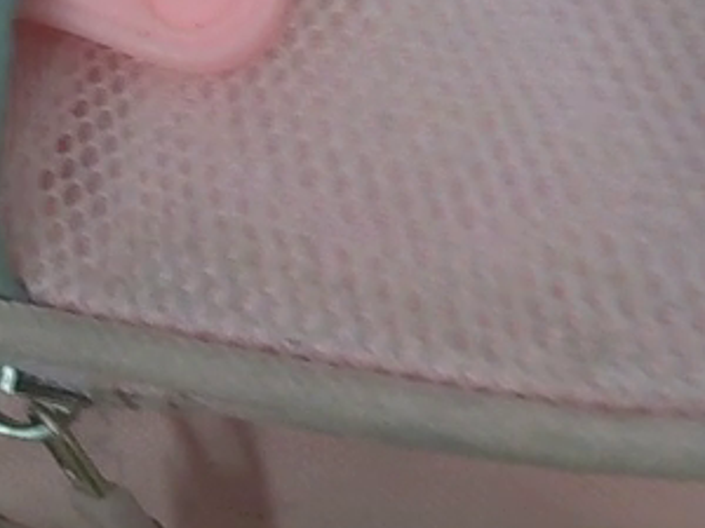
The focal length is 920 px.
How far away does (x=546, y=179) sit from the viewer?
75mm

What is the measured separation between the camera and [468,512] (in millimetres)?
92

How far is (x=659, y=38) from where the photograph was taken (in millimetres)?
76

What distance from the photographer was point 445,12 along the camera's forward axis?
0.256 ft
